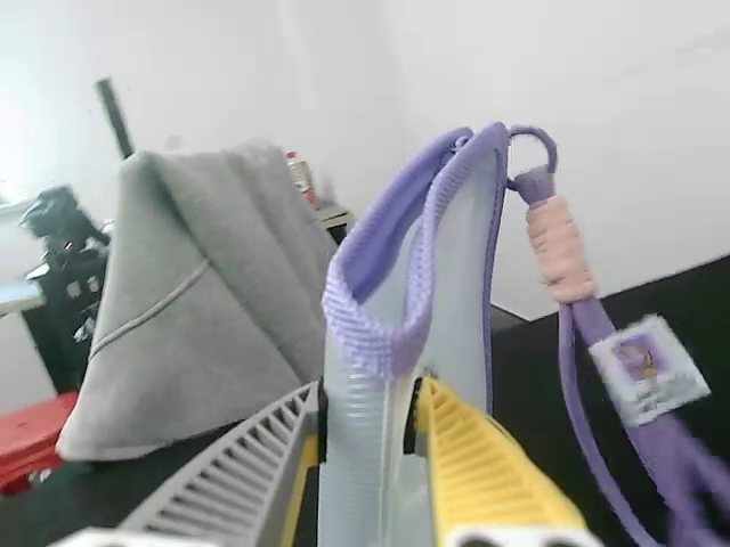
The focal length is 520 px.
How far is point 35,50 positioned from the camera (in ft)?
5.832

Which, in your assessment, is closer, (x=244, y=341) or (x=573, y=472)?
(x=573, y=472)

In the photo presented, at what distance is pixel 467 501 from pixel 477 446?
15 millimetres

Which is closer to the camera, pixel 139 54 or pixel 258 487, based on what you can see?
pixel 258 487

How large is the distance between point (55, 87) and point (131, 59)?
28.6 centimetres

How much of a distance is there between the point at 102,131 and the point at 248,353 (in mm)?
1710

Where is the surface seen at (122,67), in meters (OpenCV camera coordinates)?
(-0.800, -0.696, 1.806)

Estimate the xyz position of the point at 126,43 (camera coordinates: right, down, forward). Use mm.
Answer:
(-780, -772, 1787)

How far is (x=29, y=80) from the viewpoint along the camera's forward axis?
1799mm

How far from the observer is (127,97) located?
71.92 inches

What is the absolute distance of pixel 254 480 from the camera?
0.351 ft

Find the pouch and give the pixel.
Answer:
[388, 343]

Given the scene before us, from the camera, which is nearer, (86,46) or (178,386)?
(178,386)

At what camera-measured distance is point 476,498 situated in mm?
95

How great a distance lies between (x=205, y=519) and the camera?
0.314 feet

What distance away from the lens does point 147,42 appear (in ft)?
5.864

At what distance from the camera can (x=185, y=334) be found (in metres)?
0.443

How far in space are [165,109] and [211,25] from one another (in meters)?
0.329
